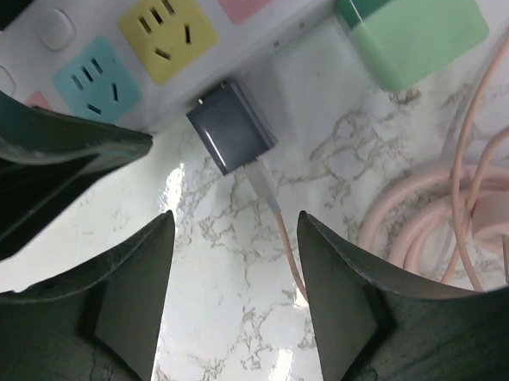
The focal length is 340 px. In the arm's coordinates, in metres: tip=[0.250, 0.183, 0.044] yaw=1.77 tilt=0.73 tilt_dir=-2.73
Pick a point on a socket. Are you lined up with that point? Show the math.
Socket: pixel (166, 28)
Spot straight below the gripper: (247, 204)
Error right in the image ~ -0.029 m
Error up in the image ~ 0.082 m
Image right, in the arm's axes = (cos(yaw), sin(yaw)) = (cos(1.77), sin(1.77)) = (-0.198, 0.980)
Image up, in the arm's axes = (-sin(yaw), cos(yaw)) = (-0.980, -0.198)
Move = error right * image right + error up * image up = -0.029 * (-0.198, 0.980) + 0.082 * (-0.980, -0.198) = (-0.075, -0.045) m
New position = tip + move = (0.250, 0.183) + (-0.075, -0.045) = (0.175, 0.138) m
Distance to move = sqrt((-0.075)**2 + (-0.045)**2) = 0.087 m
Lined up (within 0.02 m)? 0.087 >= 0.02, so no
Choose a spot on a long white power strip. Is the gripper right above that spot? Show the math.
Long white power strip: pixel (118, 45)
Spot straight below the gripper: (247, 204)
Error right in the image ~ -0.052 m
Error up in the image ~ 0.077 m
Image right, in the arm's axes = (cos(yaw), sin(yaw)) = (cos(1.77), sin(1.77)) = (-0.198, 0.980)
Image up, in the arm's axes = (-sin(yaw), cos(yaw)) = (-0.980, -0.198)
Move = error right * image right + error up * image up = -0.052 * (-0.198, 0.980) + 0.077 * (-0.980, -0.198) = (-0.065, -0.066) m
New position = tip + move = (0.250, 0.183) + (-0.065, -0.066) = (0.185, 0.117) m
Distance to move = sqrt((-0.065)**2 + (-0.066)**2) = 0.093 m
Lined up (within 0.02 m)? 0.093 >= 0.02, so no
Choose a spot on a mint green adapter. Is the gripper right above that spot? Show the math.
Mint green adapter: pixel (411, 18)
Spot straight below the gripper: (247, 204)
Error right in the image ~ 0.067 m
Error up in the image ~ 0.081 m
Image right, in the arm's axes = (cos(yaw), sin(yaw)) = (cos(1.77), sin(1.77)) = (-0.198, 0.980)
Image up, in the arm's axes = (-sin(yaw), cos(yaw)) = (-0.980, -0.198)
Move = error right * image right + error up * image up = 0.067 * (-0.198, 0.980) + 0.081 * (-0.980, -0.198) = (-0.093, 0.050) m
New position = tip + move = (0.250, 0.183) + (-0.093, 0.050) = (0.157, 0.233) m
Distance to move = sqrt((-0.093)**2 + 0.050**2) = 0.106 m
Lined up (within 0.02 m)? 0.106 >= 0.02, so no
